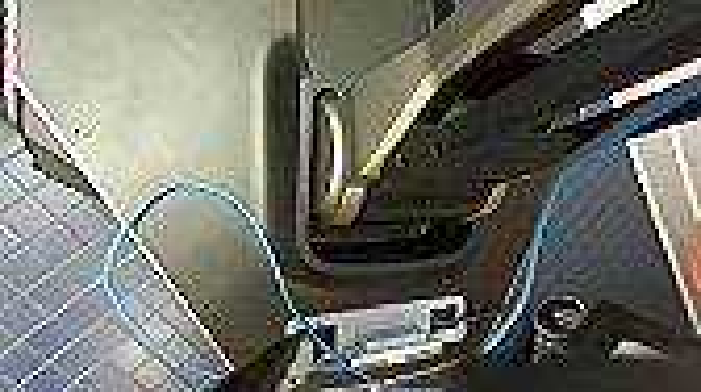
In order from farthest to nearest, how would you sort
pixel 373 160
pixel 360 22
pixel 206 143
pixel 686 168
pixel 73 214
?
pixel 686 168 > pixel 73 214 > pixel 360 22 > pixel 206 143 > pixel 373 160

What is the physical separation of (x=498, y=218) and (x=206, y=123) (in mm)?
354

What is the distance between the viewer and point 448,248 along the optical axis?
42.8 centimetres

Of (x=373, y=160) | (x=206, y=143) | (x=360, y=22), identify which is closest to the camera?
(x=373, y=160)

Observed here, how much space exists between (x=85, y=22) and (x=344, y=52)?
9.53 inches

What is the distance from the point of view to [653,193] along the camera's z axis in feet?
3.74

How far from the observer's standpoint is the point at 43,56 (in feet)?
0.95

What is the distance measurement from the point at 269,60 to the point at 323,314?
25.6cm

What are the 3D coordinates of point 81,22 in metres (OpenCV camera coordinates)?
(-0.213, -0.148, 0.300)

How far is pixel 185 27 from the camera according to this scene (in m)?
0.33

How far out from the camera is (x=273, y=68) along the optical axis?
0.35 m

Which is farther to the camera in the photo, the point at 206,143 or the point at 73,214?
the point at 73,214

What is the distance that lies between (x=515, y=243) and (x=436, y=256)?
0.463 feet

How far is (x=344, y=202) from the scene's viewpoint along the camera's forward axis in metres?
0.30

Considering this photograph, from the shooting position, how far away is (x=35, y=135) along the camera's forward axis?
0.989 feet

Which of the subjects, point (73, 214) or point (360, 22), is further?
point (73, 214)

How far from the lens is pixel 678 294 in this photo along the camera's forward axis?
1.31 metres

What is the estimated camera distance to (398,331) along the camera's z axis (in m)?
0.40

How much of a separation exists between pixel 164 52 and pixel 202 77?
0.117ft

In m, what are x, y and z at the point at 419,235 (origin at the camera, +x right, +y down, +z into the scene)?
(0.092, 0.037, 0.467)

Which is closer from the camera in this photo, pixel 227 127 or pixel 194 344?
pixel 227 127

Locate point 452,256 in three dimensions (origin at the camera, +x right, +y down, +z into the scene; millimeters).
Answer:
(119, 56, 415)

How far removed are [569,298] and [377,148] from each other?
99.2cm
